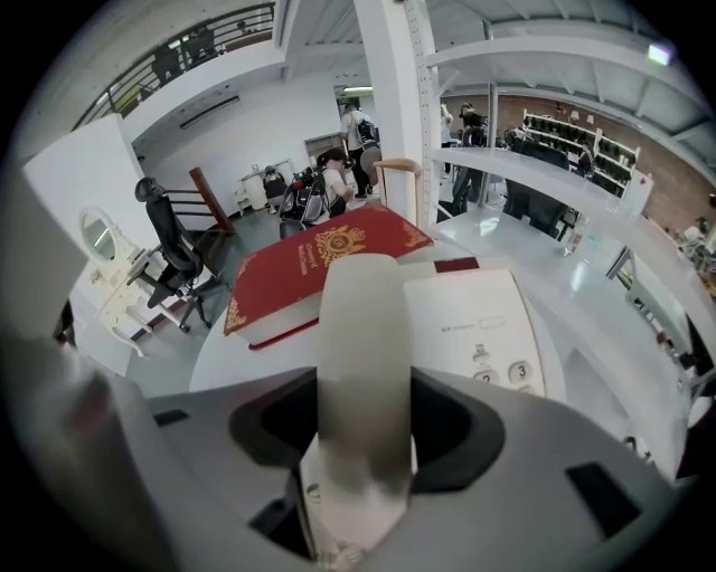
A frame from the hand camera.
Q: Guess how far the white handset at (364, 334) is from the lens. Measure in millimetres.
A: 87
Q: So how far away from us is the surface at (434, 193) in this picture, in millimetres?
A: 831
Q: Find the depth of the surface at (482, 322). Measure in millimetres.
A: 104
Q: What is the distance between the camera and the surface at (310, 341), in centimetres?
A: 18.6
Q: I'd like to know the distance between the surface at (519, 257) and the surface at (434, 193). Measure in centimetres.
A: 55.5
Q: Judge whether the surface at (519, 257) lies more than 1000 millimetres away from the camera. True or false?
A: False
